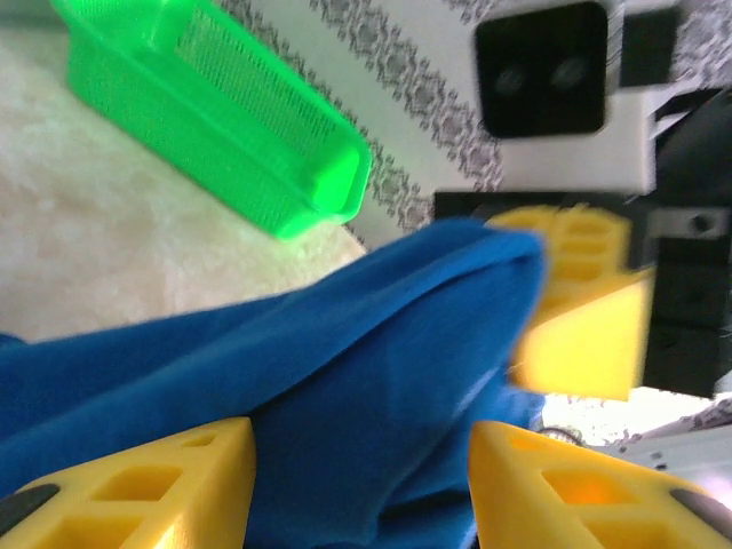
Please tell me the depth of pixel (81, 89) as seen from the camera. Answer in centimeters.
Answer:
The distance between the lens and pixel (81, 89) is 46.9 cm.
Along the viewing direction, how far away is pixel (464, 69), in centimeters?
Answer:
The range from the camera to pixel (464, 69) is 60.8 cm.
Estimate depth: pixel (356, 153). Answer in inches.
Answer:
Pixel (356, 153) appears at a camera distance of 26.1 in.
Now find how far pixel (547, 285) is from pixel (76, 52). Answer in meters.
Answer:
The direct distance between pixel (76, 52) and pixel (547, 285) works out to 0.512 m.
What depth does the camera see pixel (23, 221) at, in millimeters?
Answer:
Pixel (23, 221) lies at roughly 366 mm from the camera.
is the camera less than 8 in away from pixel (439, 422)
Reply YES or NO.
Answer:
YES
